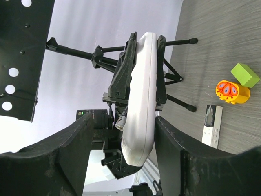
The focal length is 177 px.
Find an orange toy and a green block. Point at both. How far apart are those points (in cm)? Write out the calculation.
Orange toy: at (232, 92), depth ≈ 36.8 cm
Green block: at (245, 74), depth ≈ 35.3 cm
Offset in the image plane ≈ 3.8 cm
Depth offset = 36.8 - 35.3 = 1.5 cm
Total distance = √(offset in the image plane² + depth offset²) = √(3.8² + 1.5²) = 4.1 cm
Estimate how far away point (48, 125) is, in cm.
70.6
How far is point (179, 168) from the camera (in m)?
0.076
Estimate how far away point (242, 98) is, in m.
0.360
